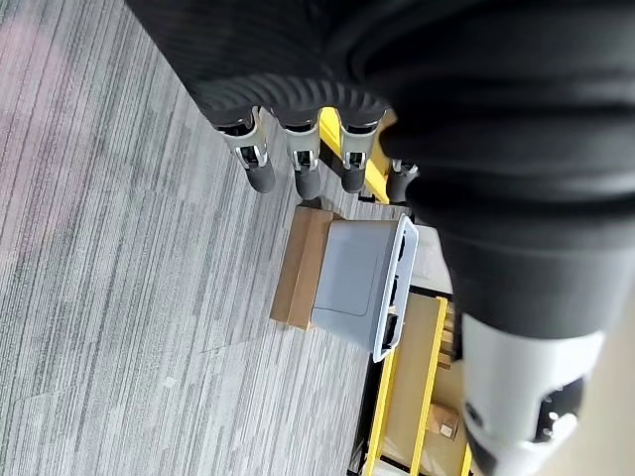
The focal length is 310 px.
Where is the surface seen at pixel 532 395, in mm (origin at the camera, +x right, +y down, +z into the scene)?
(43, 29, 64)

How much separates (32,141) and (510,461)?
0.631 metres

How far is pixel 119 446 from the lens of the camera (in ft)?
2.211

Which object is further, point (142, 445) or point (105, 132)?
point (142, 445)

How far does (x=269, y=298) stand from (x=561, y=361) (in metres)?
1.055

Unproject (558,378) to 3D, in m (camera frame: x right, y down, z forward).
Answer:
(0.047, 0.025, 0.062)

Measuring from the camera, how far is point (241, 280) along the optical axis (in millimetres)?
923

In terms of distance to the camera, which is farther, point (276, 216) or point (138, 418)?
point (276, 216)

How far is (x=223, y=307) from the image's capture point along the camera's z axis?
88.0cm

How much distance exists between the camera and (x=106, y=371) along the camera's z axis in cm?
61.3

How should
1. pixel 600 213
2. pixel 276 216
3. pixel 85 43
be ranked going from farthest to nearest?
1. pixel 276 216
2. pixel 85 43
3. pixel 600 213

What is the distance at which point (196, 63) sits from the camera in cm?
7.5

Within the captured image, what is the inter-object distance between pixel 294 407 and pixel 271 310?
0.644 metres

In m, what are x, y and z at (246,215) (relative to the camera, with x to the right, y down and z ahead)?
(-0.222, -0.113, 0.880)

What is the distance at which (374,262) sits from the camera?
3.167ft

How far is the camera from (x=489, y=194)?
5.5 centimetres

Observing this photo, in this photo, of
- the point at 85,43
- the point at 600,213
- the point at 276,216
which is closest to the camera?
the point at 600,213

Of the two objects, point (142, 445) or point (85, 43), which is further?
point (142, 445)

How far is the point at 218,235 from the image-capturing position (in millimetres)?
801

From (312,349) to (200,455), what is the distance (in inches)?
26.95

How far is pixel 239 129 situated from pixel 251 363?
1061 millimetres

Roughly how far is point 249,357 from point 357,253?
50.8 cm

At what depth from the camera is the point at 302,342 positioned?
1.398 meters
